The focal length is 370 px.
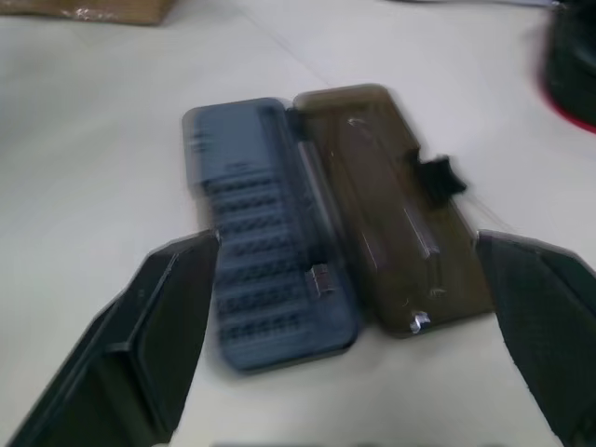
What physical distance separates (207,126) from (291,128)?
6.5 cm

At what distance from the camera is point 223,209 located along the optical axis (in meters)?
0.24

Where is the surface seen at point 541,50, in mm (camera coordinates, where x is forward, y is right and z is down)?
(368, 250, -174)

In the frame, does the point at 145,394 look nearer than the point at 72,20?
Yes

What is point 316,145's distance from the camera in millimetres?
275

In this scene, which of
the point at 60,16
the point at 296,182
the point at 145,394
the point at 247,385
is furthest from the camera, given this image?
the point at 60,16

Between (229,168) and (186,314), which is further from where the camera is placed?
(229,168)

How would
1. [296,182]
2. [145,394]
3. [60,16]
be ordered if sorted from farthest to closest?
[60,16] → [296,182] → [145,394]

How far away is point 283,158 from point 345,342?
0.14 meters

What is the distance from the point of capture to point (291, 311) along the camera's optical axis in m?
0.20

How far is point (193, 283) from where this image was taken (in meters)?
0.08

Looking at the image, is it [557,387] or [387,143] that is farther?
[387,143]

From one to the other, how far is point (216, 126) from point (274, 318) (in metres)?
0.16

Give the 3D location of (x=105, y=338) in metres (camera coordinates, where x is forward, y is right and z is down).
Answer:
(0.059, -0.030, 0.019)

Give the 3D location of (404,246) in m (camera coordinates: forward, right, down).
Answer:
(0.227, 0.068, 0.015)

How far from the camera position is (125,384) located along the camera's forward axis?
6.0cm

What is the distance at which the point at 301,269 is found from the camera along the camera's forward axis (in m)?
0.21

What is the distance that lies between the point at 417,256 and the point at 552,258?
0.15m

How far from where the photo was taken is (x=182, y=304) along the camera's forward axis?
0.244 ft

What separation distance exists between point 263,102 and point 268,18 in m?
0.15

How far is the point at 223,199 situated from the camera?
242mm

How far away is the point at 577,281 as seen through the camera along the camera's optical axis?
0.07 metres

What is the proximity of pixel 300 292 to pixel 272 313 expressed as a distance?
1.9 cm
